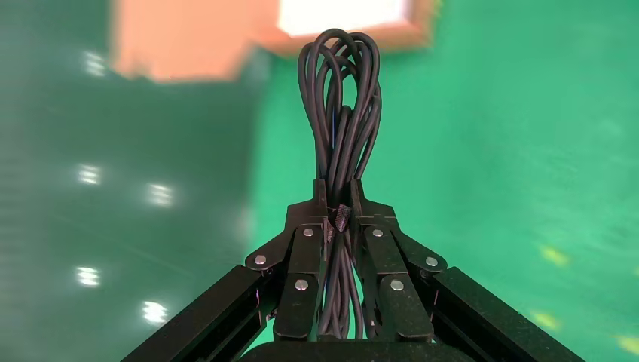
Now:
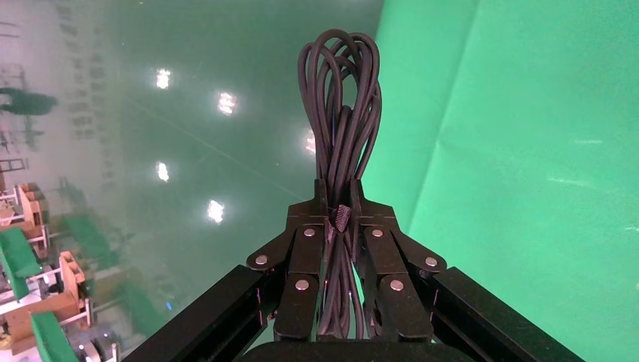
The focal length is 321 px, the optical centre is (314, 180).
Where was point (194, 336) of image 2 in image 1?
on the gripper
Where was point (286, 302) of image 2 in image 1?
on the gripper
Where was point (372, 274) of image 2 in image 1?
on the gripper
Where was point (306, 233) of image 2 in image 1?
on the gripper
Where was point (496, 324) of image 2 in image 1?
on the gripper
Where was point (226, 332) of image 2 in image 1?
on the gripper
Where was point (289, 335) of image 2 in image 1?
on the gripper
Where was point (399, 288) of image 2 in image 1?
on the gripper
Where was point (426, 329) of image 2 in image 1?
on the gripper
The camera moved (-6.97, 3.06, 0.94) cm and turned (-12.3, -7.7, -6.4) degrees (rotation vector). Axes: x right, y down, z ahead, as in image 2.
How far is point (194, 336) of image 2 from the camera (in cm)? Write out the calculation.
Match in image 1: it moves with the camera, so can't triangulate
Depth by eye ~ 7.7 cm
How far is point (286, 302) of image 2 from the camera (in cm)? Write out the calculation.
Match in image 1: it moves with the camera, so can't triangulate
Depth by eye ~ 8.5 cm
